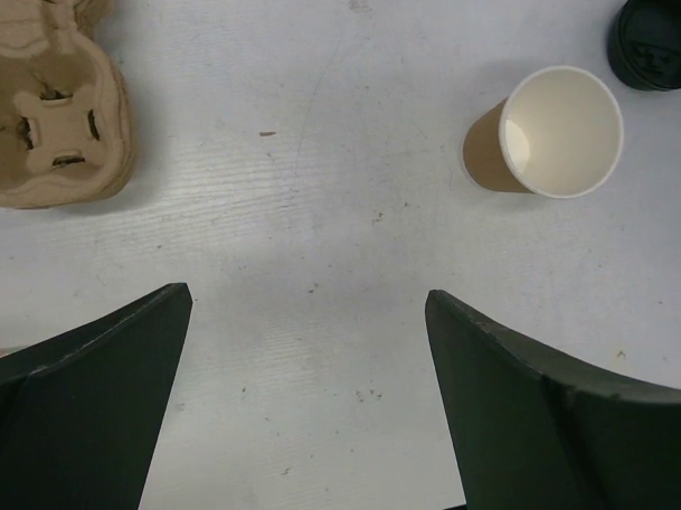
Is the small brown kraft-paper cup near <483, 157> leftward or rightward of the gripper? Right
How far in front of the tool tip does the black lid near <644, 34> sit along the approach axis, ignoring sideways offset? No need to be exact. 31 cm
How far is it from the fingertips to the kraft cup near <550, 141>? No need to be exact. 29 cm
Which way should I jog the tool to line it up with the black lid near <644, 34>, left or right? Right
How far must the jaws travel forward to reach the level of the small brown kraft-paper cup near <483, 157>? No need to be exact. 17 cm
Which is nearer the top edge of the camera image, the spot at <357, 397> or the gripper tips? The gripper tips
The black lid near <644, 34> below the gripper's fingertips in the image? No
